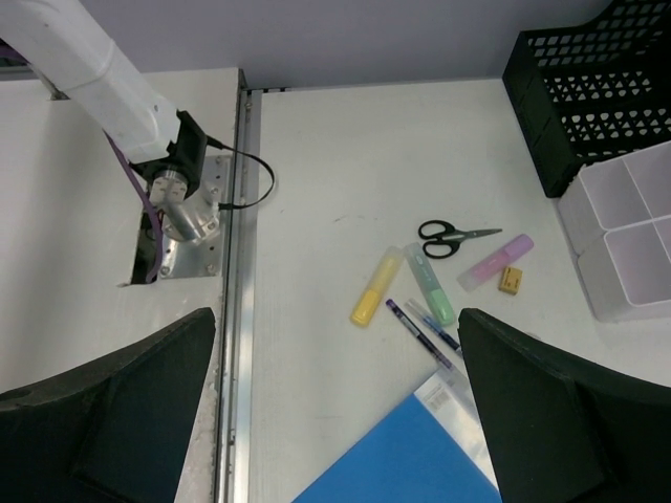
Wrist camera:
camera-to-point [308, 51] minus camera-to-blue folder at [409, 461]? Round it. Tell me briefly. It's 24 cm deeper.
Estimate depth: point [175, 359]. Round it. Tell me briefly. About 11 cm from the camera.
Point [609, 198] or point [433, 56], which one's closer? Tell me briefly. Looks like point [609, 198].
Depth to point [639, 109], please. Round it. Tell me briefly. About 66 cm from the camera.
